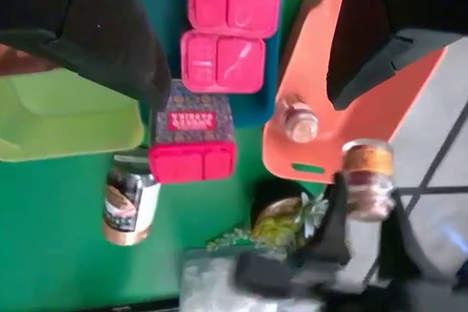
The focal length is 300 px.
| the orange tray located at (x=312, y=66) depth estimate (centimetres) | 34.9 |
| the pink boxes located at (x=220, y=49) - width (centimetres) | 4.4 |
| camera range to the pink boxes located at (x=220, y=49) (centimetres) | 22.9 |
